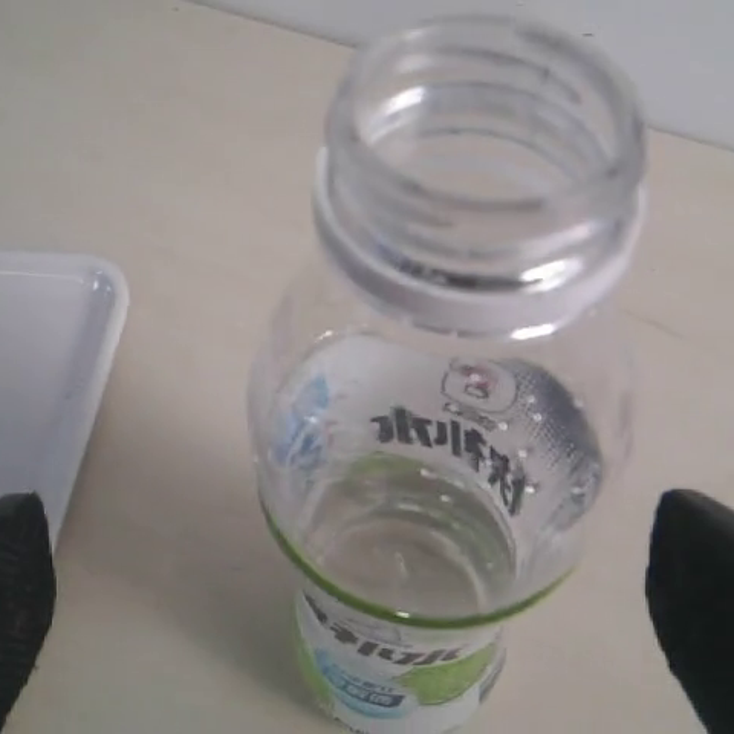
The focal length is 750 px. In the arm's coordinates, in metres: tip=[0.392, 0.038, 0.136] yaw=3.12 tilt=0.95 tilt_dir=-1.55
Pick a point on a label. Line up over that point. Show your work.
Label: at (383, 676)
Where the gripper would land: (356, 628)
Gap right in the picture ≈ 0.006 m
Gap up in the picture ≈ -0.002 m
Picture right, in the arm's axes = (cos(yaw), sin(yaw)) = (cos(3.12), sin(3.12)) = (-1.000, 0.022)
Picture up, in the arm's axes = (-sin(yaw), cos(yaw)) = (-0.022, -1.000)
Move = gap right · picture right + gap up · picture up = 0.006 · (-1.000, 0.022) + (-0.002) · (-0.022, -1.000) = (-0.006, 0.002) m
Goal = tip + move = (0.392, 0.038) + (-0.006, 0.002) = (0.386, 0.040) m
Length of the move = √((-0.006)² + 0.002²) = 0.006 m
Already lined up (within 0.02 m)? 0.006 < 0.02, so yes
